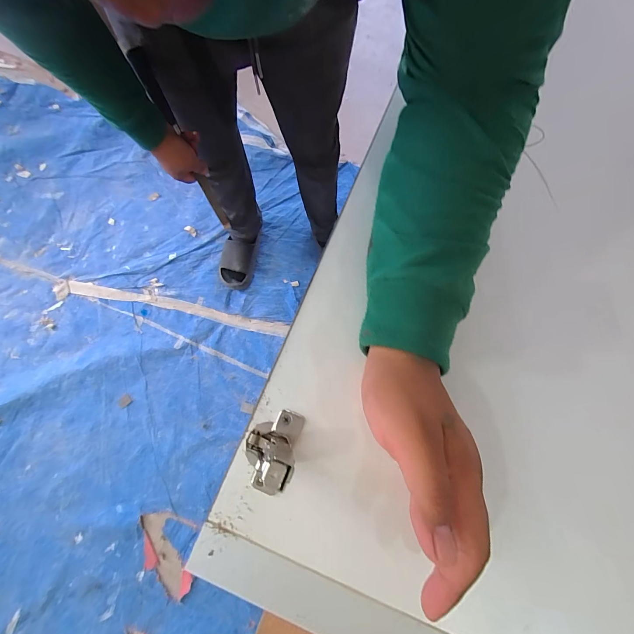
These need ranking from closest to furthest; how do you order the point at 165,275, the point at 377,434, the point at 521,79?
the point at 377,434 → the point at 521,79 → the point at 165,275

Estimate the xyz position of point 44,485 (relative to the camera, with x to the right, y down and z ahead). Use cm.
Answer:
(-82.4, 50.9, 96.1)

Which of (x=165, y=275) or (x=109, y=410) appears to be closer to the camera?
(x=109, y=410)

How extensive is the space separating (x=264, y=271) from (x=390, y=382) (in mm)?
984

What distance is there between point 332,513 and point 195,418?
876 mm

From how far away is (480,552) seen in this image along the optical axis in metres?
0.170

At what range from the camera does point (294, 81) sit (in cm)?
61.7

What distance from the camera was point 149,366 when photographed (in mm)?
1033

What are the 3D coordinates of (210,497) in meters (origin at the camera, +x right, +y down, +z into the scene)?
(-0.318, 0.538, 0.945)

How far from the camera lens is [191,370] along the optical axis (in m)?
1.043

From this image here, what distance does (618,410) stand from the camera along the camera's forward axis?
0.876ft

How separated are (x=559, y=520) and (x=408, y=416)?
17.8cm

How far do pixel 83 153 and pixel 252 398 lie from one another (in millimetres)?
1114

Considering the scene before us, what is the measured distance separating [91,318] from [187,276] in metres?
0.343

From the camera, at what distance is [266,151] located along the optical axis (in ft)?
4.008

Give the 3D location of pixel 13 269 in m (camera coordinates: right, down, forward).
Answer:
(-1.064, -0.168, 1.112)

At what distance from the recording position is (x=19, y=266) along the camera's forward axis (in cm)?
111.6

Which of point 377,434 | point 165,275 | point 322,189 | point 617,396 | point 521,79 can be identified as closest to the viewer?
point 377,434

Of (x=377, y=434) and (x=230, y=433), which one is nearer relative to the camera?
(x=377, y=434)

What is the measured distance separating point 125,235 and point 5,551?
39.88 inches

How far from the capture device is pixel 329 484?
0.246 m

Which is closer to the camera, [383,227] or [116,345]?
[383,227]

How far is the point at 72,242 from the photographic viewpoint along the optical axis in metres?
1.127
